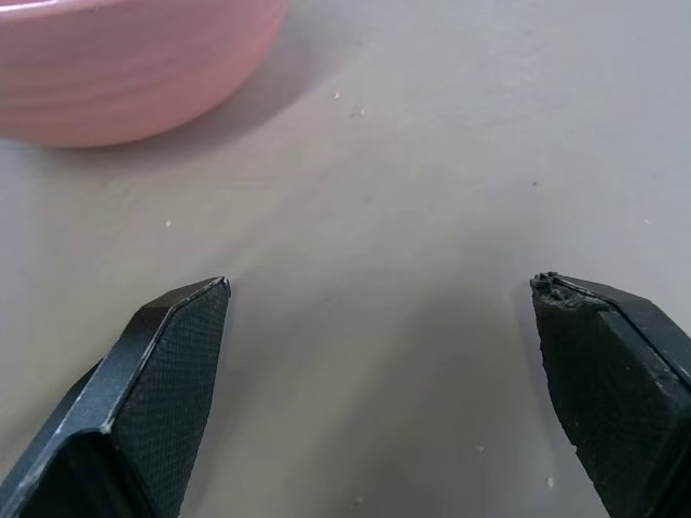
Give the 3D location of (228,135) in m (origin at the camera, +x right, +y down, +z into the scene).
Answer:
(-0.035, -0.038, 0.134)

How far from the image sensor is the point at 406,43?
6.43 inches

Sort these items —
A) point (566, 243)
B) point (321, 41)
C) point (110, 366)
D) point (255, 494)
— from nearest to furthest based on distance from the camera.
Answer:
point (110, 366), point (255, 494), point (566, 243), point (321, 41)

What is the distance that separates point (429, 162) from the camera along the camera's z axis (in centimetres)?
13.0

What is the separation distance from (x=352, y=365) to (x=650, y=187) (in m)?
0.103

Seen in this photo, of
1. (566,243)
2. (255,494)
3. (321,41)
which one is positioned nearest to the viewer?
(255,494)

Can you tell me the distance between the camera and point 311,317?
4.02 inches

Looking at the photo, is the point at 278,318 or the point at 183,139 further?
the point at 183,139

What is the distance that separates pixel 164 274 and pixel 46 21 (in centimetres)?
5.8

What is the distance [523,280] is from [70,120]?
12.2cm

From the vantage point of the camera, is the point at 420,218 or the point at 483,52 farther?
the point at 483,52

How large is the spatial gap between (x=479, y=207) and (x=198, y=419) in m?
0.090

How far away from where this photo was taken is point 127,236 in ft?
0.374

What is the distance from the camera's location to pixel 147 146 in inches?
5.14

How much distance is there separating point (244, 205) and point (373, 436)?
6.9cm

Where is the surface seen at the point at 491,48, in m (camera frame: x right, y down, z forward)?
(0.058, -0.081, 0.163)

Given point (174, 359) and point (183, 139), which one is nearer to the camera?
point (174, 359)

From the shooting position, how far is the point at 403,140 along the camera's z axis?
5.28 inches

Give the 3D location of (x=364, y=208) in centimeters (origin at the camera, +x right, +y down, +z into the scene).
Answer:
(0.7, -1.4, 12.0)

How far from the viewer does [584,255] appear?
112 millimetres

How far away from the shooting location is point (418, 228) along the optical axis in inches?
4.59

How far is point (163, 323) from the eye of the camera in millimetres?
70
